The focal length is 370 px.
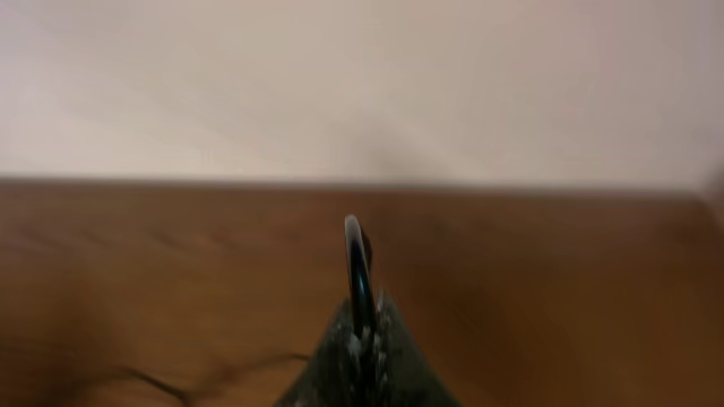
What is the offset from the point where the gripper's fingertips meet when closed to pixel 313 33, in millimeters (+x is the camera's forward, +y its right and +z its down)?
(331, -52, -231)

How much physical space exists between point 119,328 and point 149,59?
34.0cm

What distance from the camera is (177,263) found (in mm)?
520

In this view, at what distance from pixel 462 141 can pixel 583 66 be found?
0.582ft

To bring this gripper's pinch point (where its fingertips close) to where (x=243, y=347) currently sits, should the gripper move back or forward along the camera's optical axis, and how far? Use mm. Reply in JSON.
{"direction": "forward", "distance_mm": 358}

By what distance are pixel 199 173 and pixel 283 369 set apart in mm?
339

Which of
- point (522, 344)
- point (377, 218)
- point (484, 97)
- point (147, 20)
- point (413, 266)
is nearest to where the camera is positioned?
point (147, 20)

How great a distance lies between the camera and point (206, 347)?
1.482ft

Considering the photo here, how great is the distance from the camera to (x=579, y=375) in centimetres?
43.9

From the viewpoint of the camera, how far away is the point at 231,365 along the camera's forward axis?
0.439m

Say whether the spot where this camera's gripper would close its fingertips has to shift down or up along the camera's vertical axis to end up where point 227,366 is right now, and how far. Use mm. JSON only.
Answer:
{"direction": "down", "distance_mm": 163}

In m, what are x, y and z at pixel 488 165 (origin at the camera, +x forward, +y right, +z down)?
(0.590, 0.208, -0.058)

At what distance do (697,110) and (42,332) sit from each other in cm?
92.5

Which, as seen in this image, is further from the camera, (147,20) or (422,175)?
(422,175)

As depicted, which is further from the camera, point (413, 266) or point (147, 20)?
point (413, 266)

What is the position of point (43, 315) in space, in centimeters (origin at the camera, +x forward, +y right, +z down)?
(47.1, -40.8, 14.8)

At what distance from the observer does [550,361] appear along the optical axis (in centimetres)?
44.9

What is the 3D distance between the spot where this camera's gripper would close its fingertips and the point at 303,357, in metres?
0.390

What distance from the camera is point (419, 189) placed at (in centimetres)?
61.3

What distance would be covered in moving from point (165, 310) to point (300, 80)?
0.347 metres

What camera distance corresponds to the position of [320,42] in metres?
0.433

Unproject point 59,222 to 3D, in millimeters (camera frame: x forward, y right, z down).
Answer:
(559, -460, 31)

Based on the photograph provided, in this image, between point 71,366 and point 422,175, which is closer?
point 71,366

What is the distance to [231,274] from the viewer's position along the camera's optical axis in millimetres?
512

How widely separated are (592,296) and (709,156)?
32.2 cm

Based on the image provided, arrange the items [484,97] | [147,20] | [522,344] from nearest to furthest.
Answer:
[147,20] < [522,344] < [484,97]

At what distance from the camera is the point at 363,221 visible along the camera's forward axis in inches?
22.49
